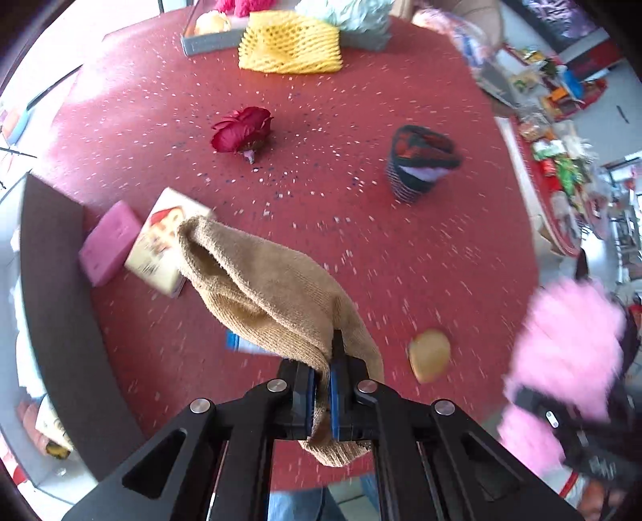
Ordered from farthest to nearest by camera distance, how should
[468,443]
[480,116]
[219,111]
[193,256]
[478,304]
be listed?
[480,116] → [478,304] → [219,111] → [193,256] → [468,443]

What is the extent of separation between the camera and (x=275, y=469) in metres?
0.176

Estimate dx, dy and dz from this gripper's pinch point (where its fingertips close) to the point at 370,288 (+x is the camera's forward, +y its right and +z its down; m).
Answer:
(0.080, 0.041, -0.022)

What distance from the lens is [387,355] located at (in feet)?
0.689

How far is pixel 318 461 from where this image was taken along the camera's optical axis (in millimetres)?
186

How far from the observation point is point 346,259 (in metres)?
0.208

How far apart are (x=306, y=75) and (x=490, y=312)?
352 mm

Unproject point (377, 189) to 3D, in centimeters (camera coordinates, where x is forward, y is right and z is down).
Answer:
(22.0, 5.0, -7.9)

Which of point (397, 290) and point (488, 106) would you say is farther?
point (488, 106)

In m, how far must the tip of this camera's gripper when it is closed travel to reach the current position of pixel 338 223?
0.111

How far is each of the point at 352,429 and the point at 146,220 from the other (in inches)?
8.50

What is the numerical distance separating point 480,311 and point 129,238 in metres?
0.353

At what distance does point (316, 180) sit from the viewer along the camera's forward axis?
0.681ft

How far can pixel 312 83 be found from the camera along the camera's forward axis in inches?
8.51

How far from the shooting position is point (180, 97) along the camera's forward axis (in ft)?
0.596

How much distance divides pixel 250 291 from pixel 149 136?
22.6 cm

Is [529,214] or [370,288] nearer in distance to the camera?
[370,288]

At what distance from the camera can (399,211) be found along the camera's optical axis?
0.224 metres

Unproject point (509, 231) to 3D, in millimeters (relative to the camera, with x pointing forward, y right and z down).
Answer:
(266, 254, -58)

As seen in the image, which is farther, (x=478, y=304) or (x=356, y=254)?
(x=478, y=304)

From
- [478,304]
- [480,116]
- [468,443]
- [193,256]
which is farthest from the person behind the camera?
[480,116]

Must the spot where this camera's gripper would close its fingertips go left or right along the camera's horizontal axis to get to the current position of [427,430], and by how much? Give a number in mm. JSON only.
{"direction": "right", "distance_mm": 31}

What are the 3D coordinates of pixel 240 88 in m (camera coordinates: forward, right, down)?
(0.197, -0.088, -0.196)

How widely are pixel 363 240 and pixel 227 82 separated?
0.749 feet

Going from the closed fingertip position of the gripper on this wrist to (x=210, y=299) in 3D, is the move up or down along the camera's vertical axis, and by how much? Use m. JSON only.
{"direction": "up", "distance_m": 0.025}

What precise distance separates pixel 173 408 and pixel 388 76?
44.4 cm

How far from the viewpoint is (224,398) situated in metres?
0.175
